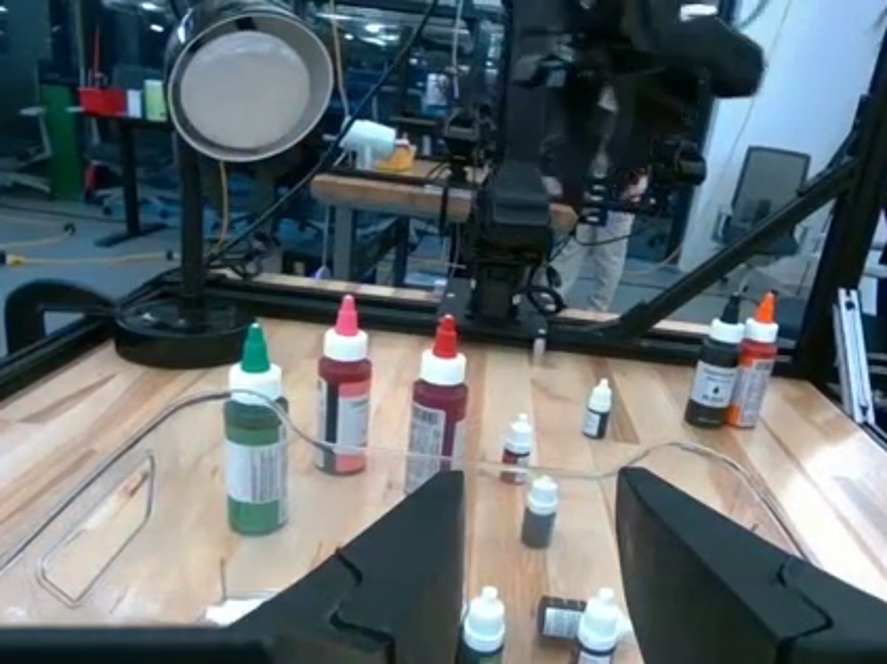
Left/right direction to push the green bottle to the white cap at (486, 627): right.
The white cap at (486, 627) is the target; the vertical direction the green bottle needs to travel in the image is down.
